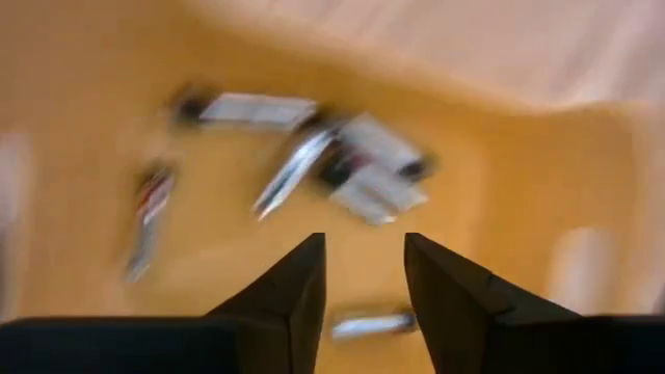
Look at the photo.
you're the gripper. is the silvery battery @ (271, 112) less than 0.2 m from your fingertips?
Yes

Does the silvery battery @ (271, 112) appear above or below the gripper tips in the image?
Above

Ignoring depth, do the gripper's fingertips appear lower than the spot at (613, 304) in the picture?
No

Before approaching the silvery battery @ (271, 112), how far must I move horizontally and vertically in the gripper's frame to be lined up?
Left 0.038 m; up 0.037 m

